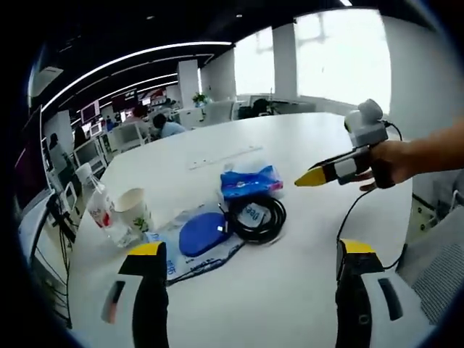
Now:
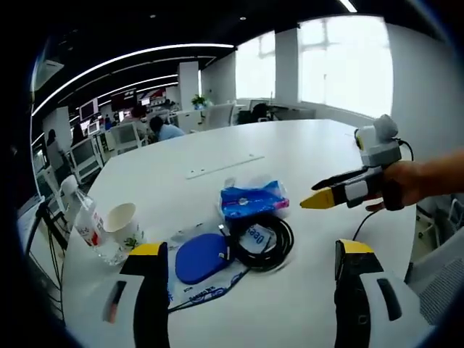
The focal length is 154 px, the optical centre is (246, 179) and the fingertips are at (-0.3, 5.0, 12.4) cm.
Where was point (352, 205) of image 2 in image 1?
[343, 182]
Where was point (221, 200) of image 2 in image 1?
[221, 183]
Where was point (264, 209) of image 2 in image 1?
[260, 189]
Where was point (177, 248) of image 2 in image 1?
[181, 226]
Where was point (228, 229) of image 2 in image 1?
[227, 207]
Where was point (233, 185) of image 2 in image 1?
[231, 170]
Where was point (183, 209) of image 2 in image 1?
[187, 194]
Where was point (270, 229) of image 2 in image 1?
[264, 207]
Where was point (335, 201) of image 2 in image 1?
[326, 178]
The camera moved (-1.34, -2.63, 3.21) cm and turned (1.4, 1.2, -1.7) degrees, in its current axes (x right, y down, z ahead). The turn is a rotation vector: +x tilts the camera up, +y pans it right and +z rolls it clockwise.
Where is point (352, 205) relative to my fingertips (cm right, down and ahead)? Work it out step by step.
Same point in image 1: (343, 182)
Lens distortion: too large to triangulate
Depth ~ 18.8 cm
Right of the camera ~ 15.9 cm
Down from the camera ~ 4.0 cm
Offset = (right, down, depth) - fingertips = (15.9, 4.0, 18.8) - (-0.3, 5.0, 12.4) = (16.2, -1.0, 6.4) cm
If I closed now, would that point be between the fingertips? no
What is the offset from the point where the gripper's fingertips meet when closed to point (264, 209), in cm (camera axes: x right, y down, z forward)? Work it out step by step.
Same point in image 1: (260, 189)
Lens distortion: small
Corrected for the turn = (260, 189) rotated by (-1.4, -1.2, 1.7) degrees = (256, 193)
Disparity in y = 193 - 209 = -16 px
Pixels from centre = 193 - 179 = 14 px
Depth = (focal length * move down - pixels from centre * move ahead) / disparity = (154 * (-2.63) - 14 * 3.21) / (-16) = (-405.02 - 44.94) / (-16) = -449.96 / (-16) = 28.1 cm
Right of the camera ~ 3.5 cm
Down from the camera ~ 5.6 cm
Offset = (right, down, depth) - fingertips = (3.5, 5.6, 28.1) - (-0.3, 5.0, 12.4) = (3.8, 0.6, 15.7) cm
If I closed now, would that point be between the fingertips? no
